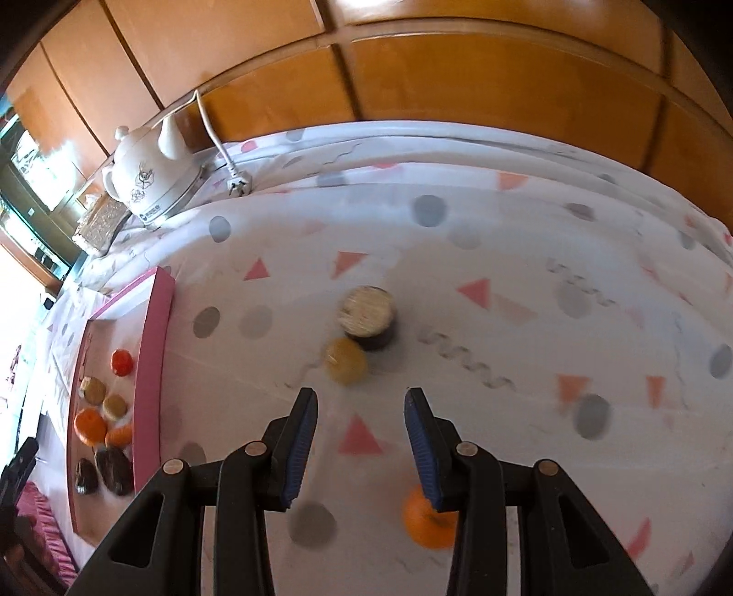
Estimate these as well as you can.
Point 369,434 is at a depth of sixteen centimetres.
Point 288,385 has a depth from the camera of eighteen centimetres.
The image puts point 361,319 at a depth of seventeen centimetres.
